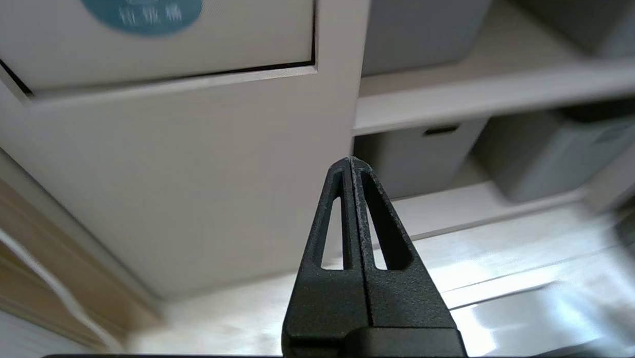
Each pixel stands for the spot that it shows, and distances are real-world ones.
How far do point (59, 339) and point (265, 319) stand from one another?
0.378 m

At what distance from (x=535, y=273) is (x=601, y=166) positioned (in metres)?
0.318

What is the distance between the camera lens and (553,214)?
0.936 meters

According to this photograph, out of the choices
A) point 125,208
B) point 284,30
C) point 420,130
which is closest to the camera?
point 284,30

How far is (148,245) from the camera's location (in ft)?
1.893

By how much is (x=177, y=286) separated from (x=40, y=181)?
1.296 feet

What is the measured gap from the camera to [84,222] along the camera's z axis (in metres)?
0.486

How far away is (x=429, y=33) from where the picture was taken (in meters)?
0.533

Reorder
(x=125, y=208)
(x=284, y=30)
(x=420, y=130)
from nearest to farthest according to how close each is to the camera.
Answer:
1. (x=284, y=30)
2. (x=125, y=208)
3. (x=420, y=130)

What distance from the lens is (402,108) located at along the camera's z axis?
53.4cm

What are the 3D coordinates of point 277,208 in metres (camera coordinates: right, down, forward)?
(-0.070, 0.051, 0.591)

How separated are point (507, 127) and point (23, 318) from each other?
0.998m

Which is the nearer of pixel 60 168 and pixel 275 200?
pixel 60 168

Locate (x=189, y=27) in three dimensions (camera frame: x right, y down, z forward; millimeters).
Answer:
(-124, -147, 330)

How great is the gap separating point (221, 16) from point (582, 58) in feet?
2.132

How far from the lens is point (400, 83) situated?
0.570 meters

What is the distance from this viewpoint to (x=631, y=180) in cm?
81.7

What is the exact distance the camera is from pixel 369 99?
54.5 cm

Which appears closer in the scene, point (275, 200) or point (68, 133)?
point (68, 133)

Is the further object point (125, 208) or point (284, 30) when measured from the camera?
point (125, 208)

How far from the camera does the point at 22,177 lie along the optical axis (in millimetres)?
390

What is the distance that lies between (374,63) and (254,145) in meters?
0.249

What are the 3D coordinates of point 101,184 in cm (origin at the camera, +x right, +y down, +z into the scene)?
(-28.1, 0.7, 44.1)
